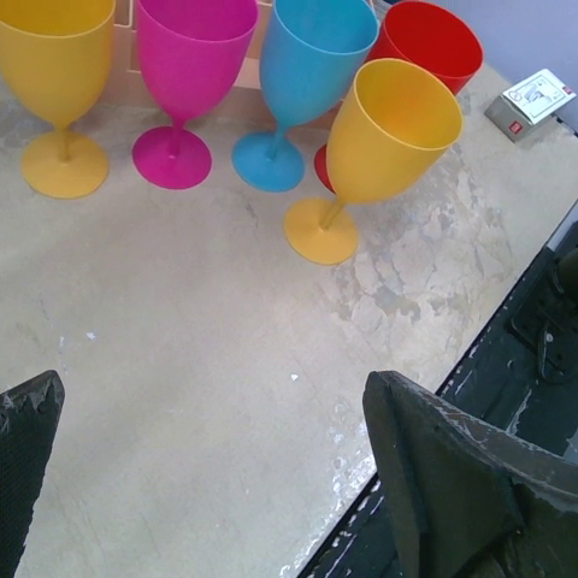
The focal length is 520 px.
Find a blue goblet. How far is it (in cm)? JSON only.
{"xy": [323, 30], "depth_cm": 42.2}
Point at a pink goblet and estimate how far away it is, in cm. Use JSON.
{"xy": [174, 42], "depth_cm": 33.4}
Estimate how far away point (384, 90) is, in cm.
38.3
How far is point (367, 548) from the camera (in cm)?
37.4
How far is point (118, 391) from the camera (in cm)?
38.5
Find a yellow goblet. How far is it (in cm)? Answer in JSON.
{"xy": [407, 105], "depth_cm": 38.9}
